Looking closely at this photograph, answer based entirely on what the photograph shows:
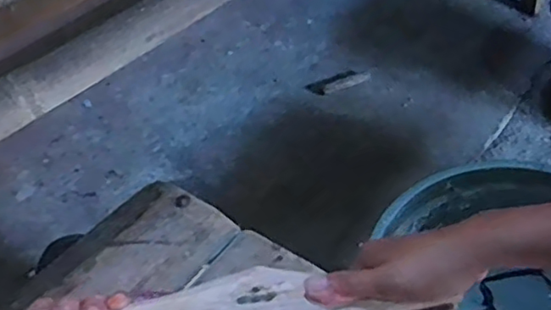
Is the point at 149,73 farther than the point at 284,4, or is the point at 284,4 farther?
the point at 284,4

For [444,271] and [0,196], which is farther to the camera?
[0,196]

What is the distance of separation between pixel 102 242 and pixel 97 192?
1.721 feet

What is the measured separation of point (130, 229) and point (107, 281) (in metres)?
0.062

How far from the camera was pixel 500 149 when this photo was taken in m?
1.137

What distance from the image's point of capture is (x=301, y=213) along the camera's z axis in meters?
1.051

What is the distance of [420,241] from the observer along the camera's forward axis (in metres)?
0.421

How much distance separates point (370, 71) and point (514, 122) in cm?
33.2

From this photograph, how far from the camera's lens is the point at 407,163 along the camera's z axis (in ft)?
3.644

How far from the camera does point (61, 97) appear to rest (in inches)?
31.71

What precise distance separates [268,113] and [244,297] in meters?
0.846

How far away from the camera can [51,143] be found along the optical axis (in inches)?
50.01

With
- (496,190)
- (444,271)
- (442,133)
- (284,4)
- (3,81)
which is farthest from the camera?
(284,4)

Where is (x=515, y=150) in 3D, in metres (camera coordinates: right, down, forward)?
(0.482, -0.008, 1.139)

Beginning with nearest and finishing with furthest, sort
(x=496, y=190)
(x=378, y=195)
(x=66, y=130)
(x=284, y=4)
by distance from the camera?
(x=496, y=190), (x=378, y=195), (x=66, y=130), (x=284, y=4)

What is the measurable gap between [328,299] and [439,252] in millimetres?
83

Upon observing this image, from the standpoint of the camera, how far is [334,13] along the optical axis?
147.7 centimetres

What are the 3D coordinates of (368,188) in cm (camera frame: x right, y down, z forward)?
(16.8, 6.0, 105.9)

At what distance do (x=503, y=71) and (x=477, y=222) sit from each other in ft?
3.172

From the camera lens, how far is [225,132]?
1229mm

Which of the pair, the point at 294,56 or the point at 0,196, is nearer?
the point at 0,196

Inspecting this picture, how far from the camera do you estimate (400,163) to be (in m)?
1.108

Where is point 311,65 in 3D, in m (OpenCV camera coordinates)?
(0.084, -0.205, 1.355)
